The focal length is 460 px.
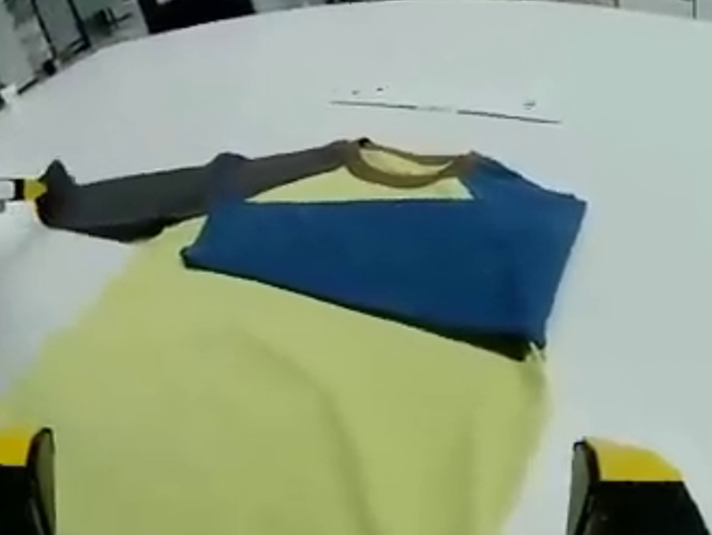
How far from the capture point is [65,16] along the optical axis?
4081mm

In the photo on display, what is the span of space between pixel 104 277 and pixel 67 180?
21.4 cm

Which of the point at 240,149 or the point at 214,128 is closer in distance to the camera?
the point at 240,149

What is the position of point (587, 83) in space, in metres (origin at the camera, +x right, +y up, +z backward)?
(0.306, 0.227, -0.499)

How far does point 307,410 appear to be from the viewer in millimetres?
255

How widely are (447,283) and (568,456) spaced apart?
0.458ft

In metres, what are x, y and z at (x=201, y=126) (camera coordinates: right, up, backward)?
(-0.219, 0.202, -0.604)

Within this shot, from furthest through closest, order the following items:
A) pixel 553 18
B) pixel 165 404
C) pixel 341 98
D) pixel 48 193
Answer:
pixel 553 18
pixel 341 98
pixel 48 193
pixel 165 404

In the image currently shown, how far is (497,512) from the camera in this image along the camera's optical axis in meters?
0.194

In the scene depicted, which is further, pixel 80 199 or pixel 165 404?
pixel 80 199

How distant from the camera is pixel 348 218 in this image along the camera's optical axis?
0.373 meters

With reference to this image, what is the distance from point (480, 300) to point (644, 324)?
114mm

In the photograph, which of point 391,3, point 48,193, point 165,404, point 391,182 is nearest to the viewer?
point 165,404

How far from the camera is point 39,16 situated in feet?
12.621

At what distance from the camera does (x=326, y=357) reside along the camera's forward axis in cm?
28.1

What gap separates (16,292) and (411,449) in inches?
17.16

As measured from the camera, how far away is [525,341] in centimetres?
25.5

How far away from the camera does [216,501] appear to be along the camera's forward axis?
220mm

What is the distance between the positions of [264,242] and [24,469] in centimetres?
30.3

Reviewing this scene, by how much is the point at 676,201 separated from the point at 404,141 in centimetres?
28.1

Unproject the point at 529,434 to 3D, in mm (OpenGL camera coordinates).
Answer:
(93, -89, -219)

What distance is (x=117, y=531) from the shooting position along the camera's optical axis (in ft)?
0.679

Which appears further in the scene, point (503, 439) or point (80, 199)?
point (80, 199)
